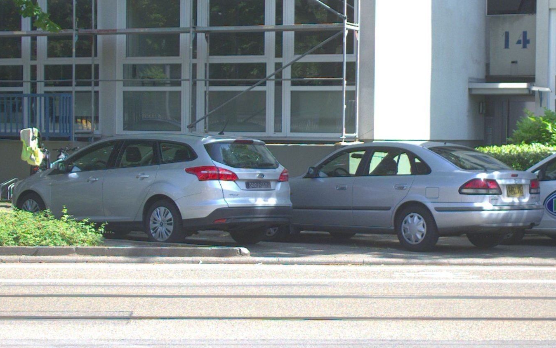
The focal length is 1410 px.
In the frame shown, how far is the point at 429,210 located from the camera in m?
18.3

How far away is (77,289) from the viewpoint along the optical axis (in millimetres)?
13745

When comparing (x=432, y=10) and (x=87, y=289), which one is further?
(x=432, y=10)

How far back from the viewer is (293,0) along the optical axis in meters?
26.9

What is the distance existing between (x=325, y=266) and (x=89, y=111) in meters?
12.3

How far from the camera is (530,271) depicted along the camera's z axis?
16.7 m

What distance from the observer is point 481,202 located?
57.9 feet

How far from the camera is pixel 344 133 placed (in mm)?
26842

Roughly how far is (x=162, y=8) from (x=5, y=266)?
45.9 feet

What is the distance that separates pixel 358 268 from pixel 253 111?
11060mm

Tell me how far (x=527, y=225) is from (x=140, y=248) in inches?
194

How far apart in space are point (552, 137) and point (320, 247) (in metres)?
10.9

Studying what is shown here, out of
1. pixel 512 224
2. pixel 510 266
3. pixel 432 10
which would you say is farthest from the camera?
pixel 432 10

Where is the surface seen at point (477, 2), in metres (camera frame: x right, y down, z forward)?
(4.45, -3.79, 31.66)

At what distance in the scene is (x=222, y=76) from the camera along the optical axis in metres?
27.4

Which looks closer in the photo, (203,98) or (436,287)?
(436,287)

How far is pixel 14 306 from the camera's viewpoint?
40.0ft

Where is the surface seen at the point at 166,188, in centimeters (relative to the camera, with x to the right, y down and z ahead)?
(-143, 19, 1818)

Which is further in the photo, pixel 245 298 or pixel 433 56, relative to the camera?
pixel 433 56

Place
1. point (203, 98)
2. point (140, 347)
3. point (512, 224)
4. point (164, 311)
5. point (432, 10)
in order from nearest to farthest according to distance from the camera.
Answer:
point (140, 347) → point (164, 311) → point (512, 224) → point (203, 98) → point (432, 10)

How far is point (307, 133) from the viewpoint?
27.1 metres

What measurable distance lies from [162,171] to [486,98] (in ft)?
51.2

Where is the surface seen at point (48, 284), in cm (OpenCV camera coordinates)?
(-230, 110, 1415)
